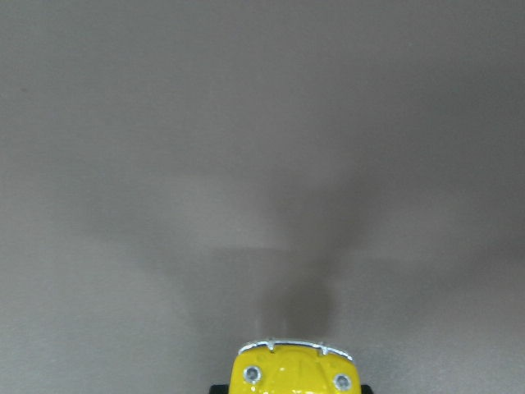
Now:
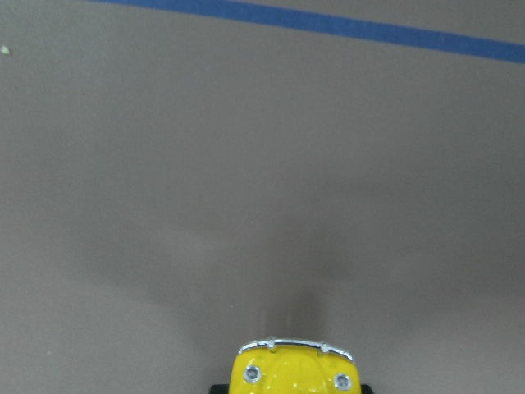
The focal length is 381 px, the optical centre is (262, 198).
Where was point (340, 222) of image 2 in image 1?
[340, 223]
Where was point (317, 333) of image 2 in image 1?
[315, 335]
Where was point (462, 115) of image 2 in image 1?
[496, 85]
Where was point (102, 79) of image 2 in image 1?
[51, 70]
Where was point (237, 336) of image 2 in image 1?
[234, 339]
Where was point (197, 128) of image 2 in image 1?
[169, 124]
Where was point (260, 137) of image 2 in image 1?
[243, 130]
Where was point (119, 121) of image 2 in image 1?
[80, 122]
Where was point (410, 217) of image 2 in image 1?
[422, 213]
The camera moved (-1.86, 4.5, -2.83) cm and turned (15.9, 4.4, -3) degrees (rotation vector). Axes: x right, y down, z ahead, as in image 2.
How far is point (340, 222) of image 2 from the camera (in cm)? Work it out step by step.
Match in image 1: (340, 223)
Lens distortion: small
Corrected for the turn = (340, 223) rotated by (-15.9, -4.4, 3) degrees = (309, 337)
Shift in y = 337 - 222 = 115 px
Pixels from centre = 337 - 198 = 139 px
Depth = (focal length · move down - pixels from centre · move ahead) / shift = (381 · 4.5 - 139 · (-2.83)) / 115 = (1714.5 - (-393.37)) / 115 = 2107.87 / 115 = 18.3 cm
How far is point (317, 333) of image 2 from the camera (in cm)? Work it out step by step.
Match in image 1: (315, 335)
Lens distortion: small
Corrected for the turn = (315, 335) rotated by (-15.9, -4.4, 3) degrees = (280, 472)
Shift in y = 472 - 333 = 139 px
Pixels from centre = 472 - 198 = 274 px
Depth = (focal length · move down - pixels from centre · move ahead) / shift = (381 · 4.5 - 274 · (-2.83)) / 139 = (1714.5 - (-775.42)) / 139 = 2489.92 / 139 = 17.9 cm
